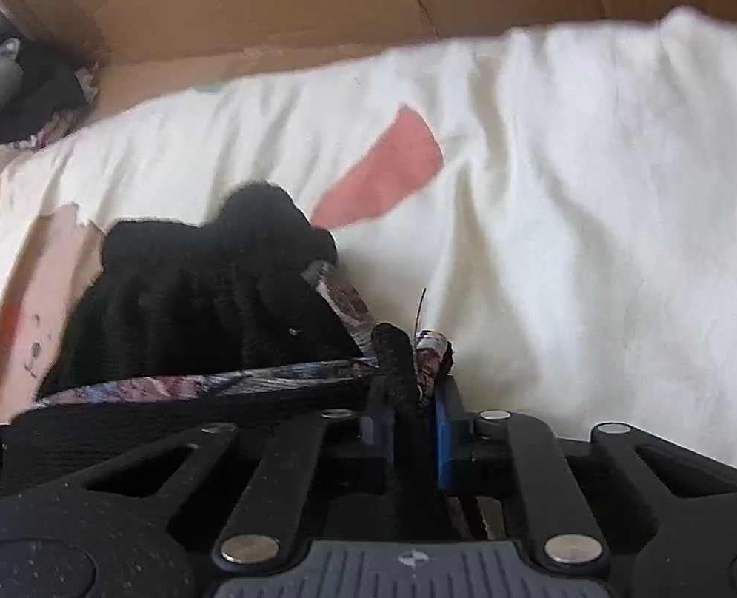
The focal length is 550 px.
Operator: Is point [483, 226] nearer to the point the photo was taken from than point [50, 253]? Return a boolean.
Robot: True
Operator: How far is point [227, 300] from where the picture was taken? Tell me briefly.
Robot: The camera is 20.7 centimetres from point [227, 300].
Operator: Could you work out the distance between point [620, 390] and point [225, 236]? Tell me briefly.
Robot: Around 16.0 centimetres, point to point.
